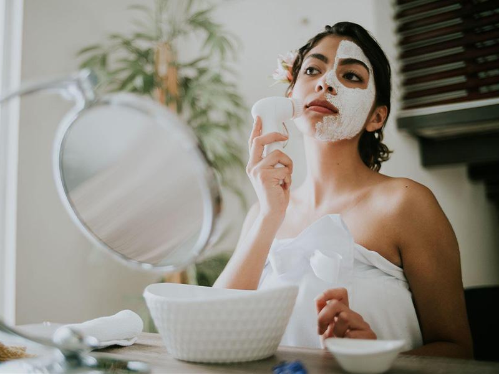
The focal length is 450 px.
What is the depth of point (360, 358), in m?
0.49
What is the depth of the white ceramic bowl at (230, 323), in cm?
54.2
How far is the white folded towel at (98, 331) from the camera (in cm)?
71.1
